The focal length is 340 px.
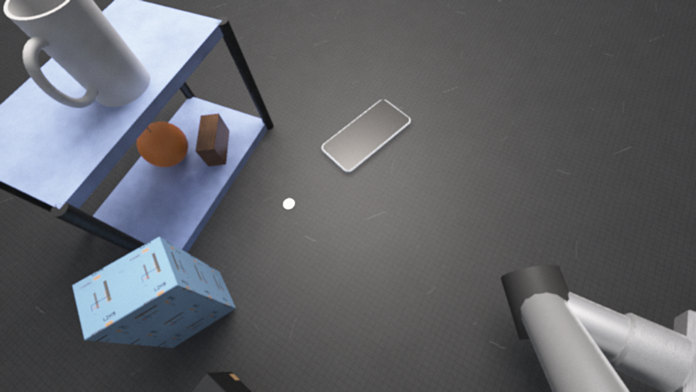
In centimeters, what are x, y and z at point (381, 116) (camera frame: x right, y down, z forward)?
(6.0, -14.4, 60.8)

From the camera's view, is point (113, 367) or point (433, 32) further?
point (433, 32)

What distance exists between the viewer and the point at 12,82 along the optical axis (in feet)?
2.43

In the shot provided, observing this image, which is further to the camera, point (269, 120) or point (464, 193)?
point (269, 120)

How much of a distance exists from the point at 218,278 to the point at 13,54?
80.1cm

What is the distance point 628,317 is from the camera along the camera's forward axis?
0.32 meters

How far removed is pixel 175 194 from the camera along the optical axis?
1.828 ft

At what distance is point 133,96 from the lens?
1.243ft

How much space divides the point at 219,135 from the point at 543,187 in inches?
20.88

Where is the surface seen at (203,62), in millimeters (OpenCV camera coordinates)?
(-309, -286, 720)

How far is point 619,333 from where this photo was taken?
1.018 feet

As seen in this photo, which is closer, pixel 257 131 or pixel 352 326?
pixel 352 326

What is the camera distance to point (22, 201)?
59.6 centimetres

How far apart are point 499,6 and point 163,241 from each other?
78.7 cm

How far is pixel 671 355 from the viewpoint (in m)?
0.29

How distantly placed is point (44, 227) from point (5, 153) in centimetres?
27.0

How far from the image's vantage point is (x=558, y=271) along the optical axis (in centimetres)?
35.0
